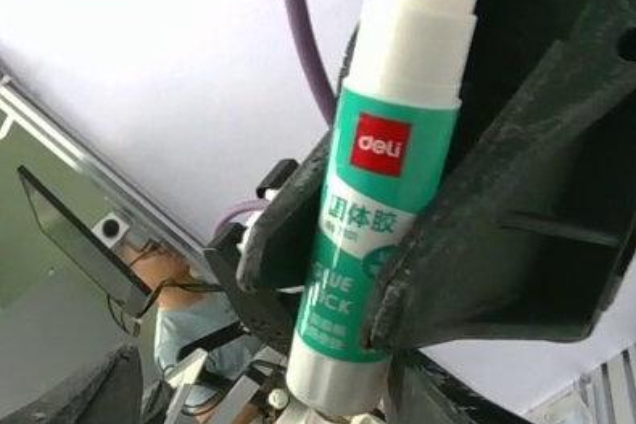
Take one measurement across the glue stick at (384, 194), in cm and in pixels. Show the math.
Real size ≈ 1.7 cm
Edges: (325, 180), (425, 205)
Size in pixels = √((425 - 325)² + (205 - 180)²) = 103 px
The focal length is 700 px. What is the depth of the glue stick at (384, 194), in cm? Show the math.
Depth = focal length × real size / size in pixels = 700 × 1.7 / 103 = 11.6 cm
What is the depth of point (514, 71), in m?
0.170
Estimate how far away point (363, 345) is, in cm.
11.5
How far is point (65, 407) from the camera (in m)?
0.102
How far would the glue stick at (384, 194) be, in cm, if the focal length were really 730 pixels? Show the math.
Depth = focal length × real size / size in pixels = 730 × 1.7 / 103 = 12.0 cm
